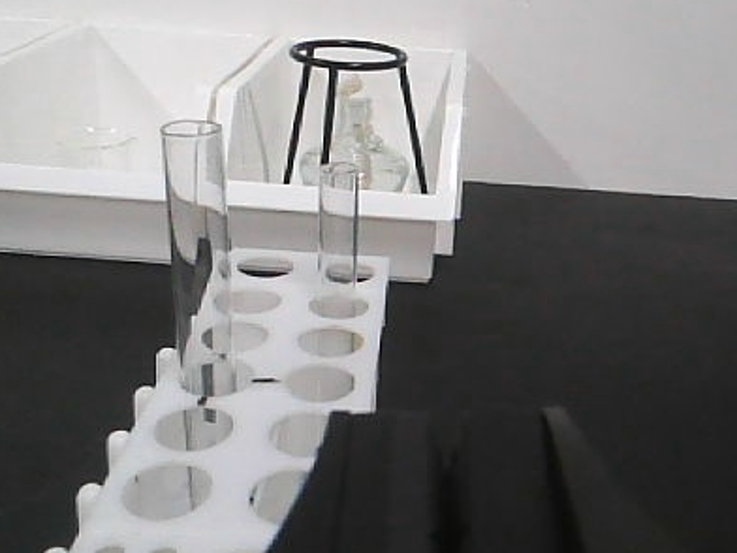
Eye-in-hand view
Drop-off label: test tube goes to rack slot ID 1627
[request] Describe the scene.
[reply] A white rack with round holes stands on a black surface, holding two clear glass tubes. Behind it are white open bins containing glassware and a black ring stand with legs. A dark gripper shows at the bottom edge, and the wall behind is white.
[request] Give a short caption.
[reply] Two glass test tubes stand in a white rack in front of white bins of lab equipment.
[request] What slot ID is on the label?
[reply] Slot ID 1627
[request] So how far away from us is point (388, 63) in this picture?
[reply] 61.5 cm.
[request] the depth at point (237, 548)?
[reply] 24.0 cm.
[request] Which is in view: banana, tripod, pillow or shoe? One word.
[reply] Tripod
[request] i need the depth for point (313, 426)
[reply] 29.4 cm.
[request] the depth at the white rack at (264, 429)?
[reply] 28.4 cm.
